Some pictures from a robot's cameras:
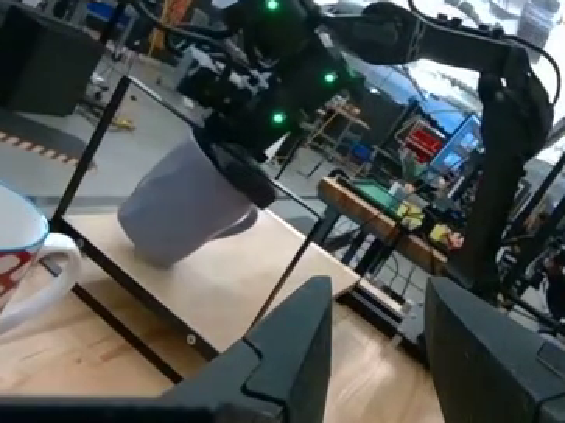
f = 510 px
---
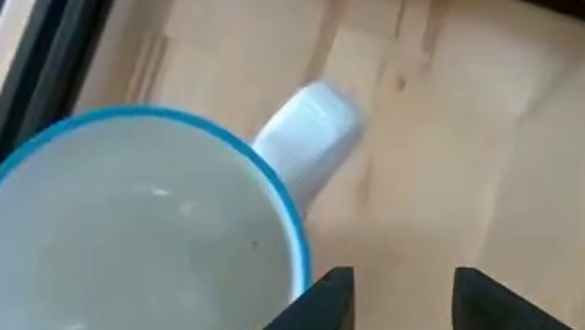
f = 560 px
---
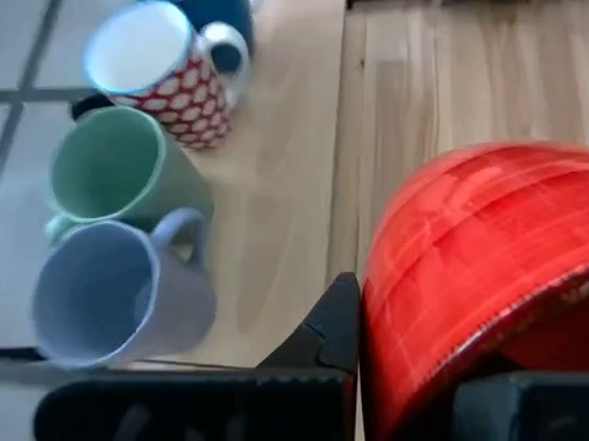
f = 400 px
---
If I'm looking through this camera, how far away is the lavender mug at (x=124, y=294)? 33.2 cm.
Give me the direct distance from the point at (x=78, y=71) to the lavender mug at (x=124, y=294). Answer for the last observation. 179.7 cm.
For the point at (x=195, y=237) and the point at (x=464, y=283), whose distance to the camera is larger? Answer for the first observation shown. The point at (x=464, y=283).
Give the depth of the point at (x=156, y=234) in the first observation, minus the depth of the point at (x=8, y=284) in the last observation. -108.5 cm.
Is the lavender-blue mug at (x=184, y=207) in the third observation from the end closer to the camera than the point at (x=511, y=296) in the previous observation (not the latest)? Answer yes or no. No.
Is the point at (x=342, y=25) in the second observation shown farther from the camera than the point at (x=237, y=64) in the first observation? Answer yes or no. No.
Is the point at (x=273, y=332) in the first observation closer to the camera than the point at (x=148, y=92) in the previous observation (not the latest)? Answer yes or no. Yes.
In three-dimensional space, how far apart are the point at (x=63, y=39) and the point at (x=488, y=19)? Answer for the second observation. 17.8 cm.
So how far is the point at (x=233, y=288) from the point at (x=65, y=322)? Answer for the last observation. 11.8 cm.
